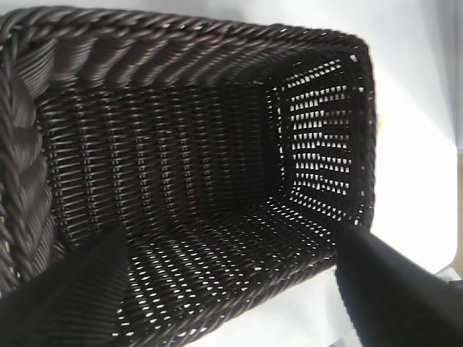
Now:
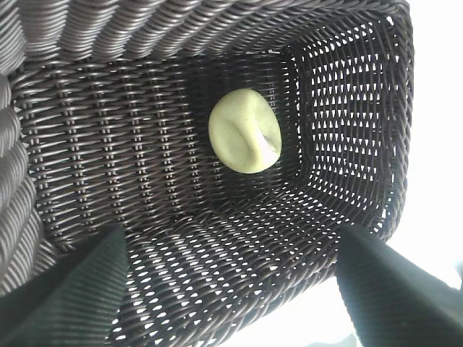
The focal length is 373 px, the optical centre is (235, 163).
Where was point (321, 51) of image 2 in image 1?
[298, 83]
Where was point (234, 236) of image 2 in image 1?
[224, 242]
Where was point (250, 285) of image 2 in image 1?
[237, 283]
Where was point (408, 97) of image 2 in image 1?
[372, 122]
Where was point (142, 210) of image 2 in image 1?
[142, 217]
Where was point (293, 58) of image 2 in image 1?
[274, 88]
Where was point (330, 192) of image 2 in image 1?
[309, 205]
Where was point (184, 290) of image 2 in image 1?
[179, 286]
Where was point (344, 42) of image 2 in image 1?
[317, 75]
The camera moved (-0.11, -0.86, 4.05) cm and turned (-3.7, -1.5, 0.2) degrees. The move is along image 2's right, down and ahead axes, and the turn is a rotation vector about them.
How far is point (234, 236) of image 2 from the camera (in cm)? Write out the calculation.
Same point in image 1: (224, 242)
Lens distortion: small
Without the rotation = (224, 242) rotated by (3.7, 1.5, -0.2) degrees = (234, 217)
Shift in y = 217 − 236 = -19 px
Pixels from centre = 217 − 163 = 54 px
Depth = (focal length × move down − pixels from centre × move ahead) ÷ shift = (373 × (-0.86) − 54 × 4.05) ÷ (-19) = (-320.78 − 218.7) ÷ (-19) = -539.48 ÷ (-19) = 28.4 cm
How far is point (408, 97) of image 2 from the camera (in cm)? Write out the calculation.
Same point in image 1: (372, 122)
Lens distortion: small
Without the rotation = (372, 122) rotated by (3.7, 1.5, -0.2) degrees = (384, 96)
Shift in x = 384 − 408 = -24 px
Pixels from centre = 384 − 235 = 149 px
Depth = (focal length × move right − pixels from centre × move ahead) ÷ shift = (373 × (-0.11) − 149 × 4.05) ÷ (-24) = (-41.03 − 603.45) ÷ (-24) = -644.48 ÷ (-24) = 26.9 cm
